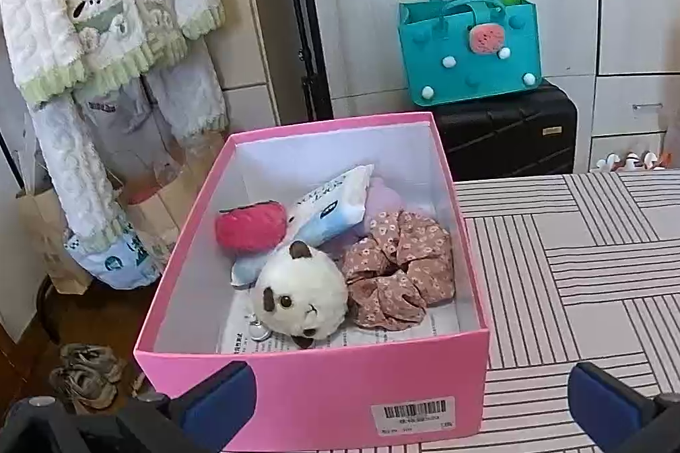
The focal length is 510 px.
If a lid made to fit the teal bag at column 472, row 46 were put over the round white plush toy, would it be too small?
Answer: no
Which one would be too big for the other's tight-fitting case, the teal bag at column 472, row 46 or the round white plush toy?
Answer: the teal bag
